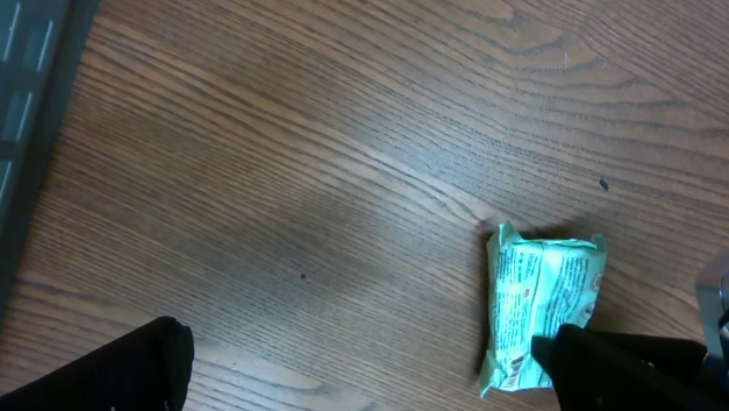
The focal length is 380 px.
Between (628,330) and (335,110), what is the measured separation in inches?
10.63

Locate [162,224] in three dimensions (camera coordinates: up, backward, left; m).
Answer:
(-0.012, -0.244, 0.131)

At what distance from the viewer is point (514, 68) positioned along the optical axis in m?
0.251

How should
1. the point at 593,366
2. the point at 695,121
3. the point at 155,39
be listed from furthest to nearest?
the point at 695,121, the point at 155,39, the point at 593,366

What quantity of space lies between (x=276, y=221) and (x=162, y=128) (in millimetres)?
91

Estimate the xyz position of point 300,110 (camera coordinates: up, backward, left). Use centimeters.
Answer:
(6.1, -24.2, 4.1)

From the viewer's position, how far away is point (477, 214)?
0.260 metres

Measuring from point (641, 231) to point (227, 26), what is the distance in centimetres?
31.7

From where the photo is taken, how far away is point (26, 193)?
0.231 metres

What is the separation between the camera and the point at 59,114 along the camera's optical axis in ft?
0.757

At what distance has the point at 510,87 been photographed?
25.2 cm

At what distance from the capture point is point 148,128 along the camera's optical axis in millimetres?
236

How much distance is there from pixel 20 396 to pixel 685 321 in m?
0.379

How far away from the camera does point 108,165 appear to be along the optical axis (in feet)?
0.778

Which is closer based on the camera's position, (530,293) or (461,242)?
(530,293)

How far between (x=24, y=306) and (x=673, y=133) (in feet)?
1.497

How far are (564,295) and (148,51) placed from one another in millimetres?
302

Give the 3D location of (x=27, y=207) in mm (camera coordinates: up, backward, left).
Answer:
(-1, -234, 210)

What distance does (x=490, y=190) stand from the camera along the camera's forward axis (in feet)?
0.848

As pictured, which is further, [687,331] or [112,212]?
[687,331]

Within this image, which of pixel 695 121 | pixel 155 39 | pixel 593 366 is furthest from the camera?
pixel 695 121

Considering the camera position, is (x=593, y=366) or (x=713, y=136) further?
(x=713, y=136)

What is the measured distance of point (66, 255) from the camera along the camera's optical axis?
0.241m
